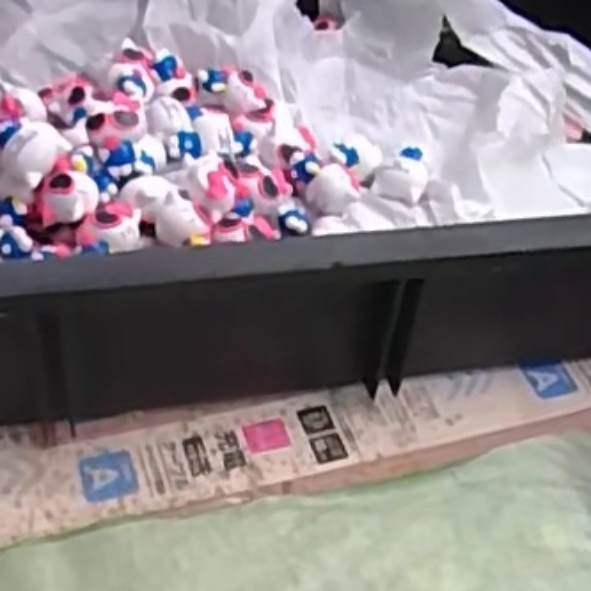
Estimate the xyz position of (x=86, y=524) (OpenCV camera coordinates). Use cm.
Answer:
(-7.4, 8.1, 37.0)

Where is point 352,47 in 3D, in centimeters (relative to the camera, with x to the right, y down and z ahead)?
(3.3, -14.4, 58.9)

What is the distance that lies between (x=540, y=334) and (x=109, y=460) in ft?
0.63

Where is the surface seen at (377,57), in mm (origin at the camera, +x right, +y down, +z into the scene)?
(47, -137, 586)

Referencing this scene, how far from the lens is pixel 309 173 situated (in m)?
0.46

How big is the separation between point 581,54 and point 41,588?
41.6 centimetres

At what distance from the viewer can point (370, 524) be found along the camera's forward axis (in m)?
0.38

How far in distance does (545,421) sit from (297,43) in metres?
0.26

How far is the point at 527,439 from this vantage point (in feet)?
1.36

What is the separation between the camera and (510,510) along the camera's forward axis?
0.39 meters

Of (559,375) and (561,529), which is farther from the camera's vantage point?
(559,375)

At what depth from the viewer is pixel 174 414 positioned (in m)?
0.41

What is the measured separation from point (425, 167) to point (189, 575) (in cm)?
24.2

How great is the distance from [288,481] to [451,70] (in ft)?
0.93

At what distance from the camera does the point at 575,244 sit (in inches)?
14.49

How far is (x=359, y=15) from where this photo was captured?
581 millimetres

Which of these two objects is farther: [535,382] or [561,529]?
[535,382]

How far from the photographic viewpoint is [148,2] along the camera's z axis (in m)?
0.57

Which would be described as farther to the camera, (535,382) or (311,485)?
(535,382)

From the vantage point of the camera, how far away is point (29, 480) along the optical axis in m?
0.38

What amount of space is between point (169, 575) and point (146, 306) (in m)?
0.09
